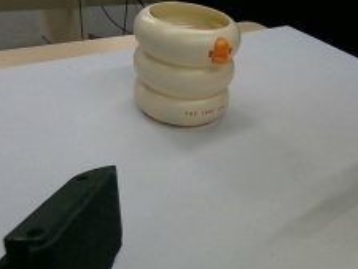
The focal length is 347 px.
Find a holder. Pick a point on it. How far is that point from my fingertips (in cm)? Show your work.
Where the fingertips would meet: pixel (253, 181), depth ≈ 11.4 cm
Holder: pixel (185, 64), depth ≈ 31.0 cm
Forward = object depth - fingertip depth = 31.0 - 11.4 = 19.6 cm
Right of the fingertips ≈ -4.4 cm
Down from the fingertips ≈ -9.2 cm
Straight-line distance = √(forward² + right² + down²) = √(19.6² + (-4.4)² + (-9.2)²) = 22.1 cm
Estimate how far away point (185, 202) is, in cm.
27.5
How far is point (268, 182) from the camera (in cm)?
31.2
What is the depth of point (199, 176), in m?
0.30
